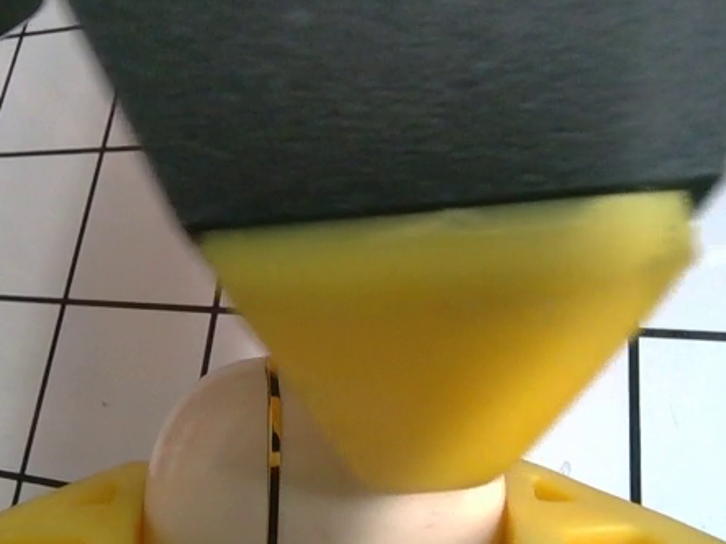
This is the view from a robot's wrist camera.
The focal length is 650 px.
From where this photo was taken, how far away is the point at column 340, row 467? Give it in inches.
2.7 in
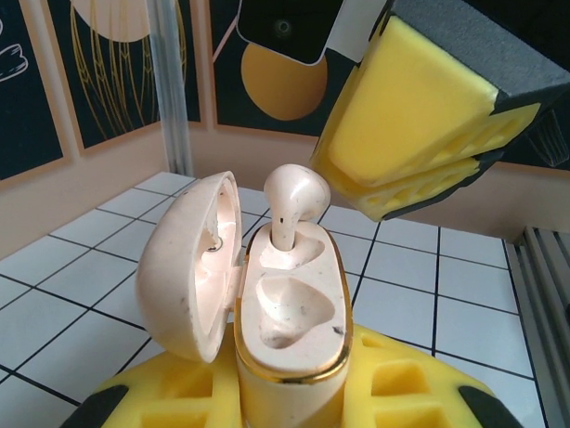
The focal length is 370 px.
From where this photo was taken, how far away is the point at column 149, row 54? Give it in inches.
28.9 in
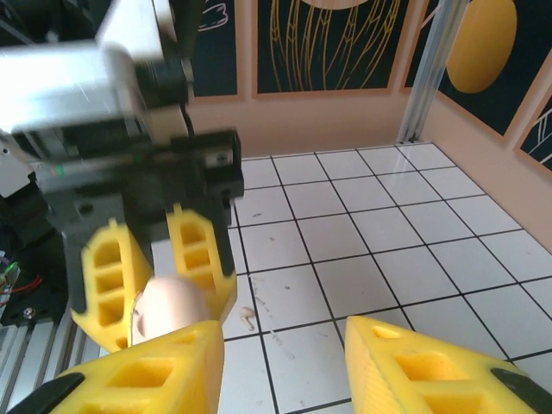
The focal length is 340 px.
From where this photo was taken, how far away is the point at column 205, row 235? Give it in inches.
6.0 in
